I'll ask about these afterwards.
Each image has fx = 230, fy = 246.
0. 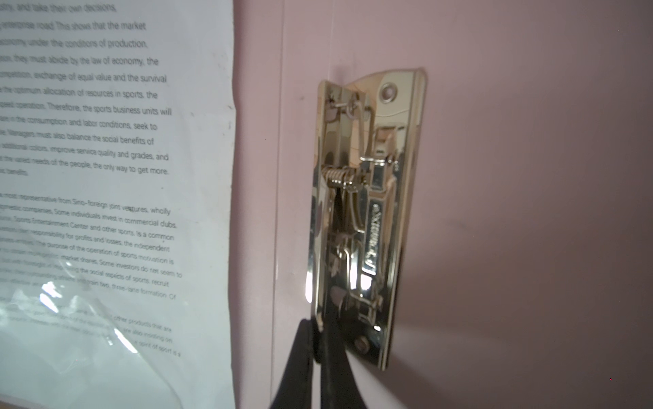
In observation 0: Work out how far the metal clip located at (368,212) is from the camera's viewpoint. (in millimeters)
80 millimetres
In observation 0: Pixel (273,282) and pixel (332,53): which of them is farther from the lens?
Pixel (273,282)
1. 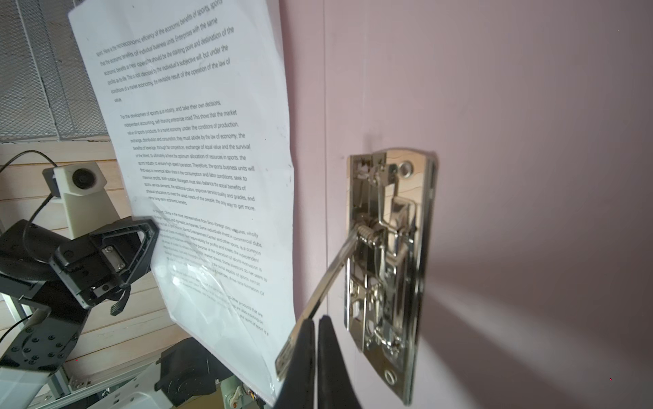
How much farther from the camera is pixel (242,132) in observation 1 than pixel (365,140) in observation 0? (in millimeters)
60 millimetres
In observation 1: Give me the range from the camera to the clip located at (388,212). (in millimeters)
87 millimetres
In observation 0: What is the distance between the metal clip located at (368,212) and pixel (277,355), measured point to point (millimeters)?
92 millimetres
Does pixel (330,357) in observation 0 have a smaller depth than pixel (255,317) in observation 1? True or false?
True
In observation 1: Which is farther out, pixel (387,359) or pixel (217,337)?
Pixel (217,337)
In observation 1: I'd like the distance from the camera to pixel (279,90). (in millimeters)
115 millimetres
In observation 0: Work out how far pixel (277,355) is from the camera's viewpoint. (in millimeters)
121 millimetres
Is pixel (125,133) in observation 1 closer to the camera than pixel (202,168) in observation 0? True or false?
False
